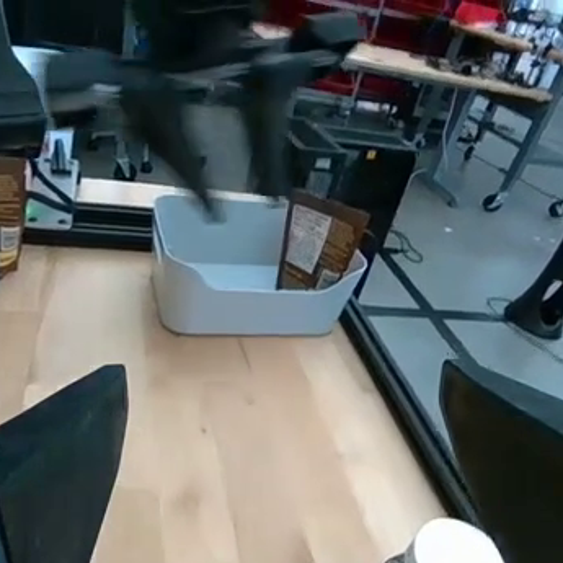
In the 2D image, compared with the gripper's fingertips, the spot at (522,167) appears higher.
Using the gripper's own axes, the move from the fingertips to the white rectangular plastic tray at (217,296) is 1 in left, 4 in down and 13 in forward.
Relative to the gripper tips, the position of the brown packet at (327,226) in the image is higher.
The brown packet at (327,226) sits 20 in from the camera.
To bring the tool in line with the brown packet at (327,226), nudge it right.
